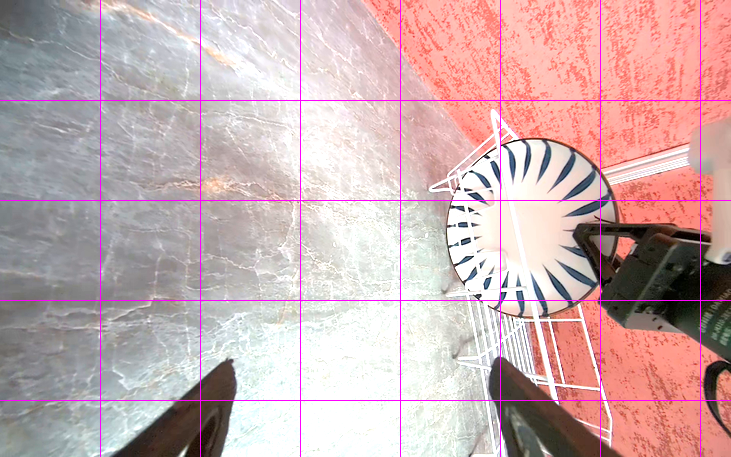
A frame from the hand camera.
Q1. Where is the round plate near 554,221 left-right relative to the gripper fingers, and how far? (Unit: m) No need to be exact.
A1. Best guess: 0.22 metres to the right.

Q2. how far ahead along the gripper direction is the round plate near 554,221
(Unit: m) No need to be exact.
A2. The round plate near 554,221: 0.20 metres.

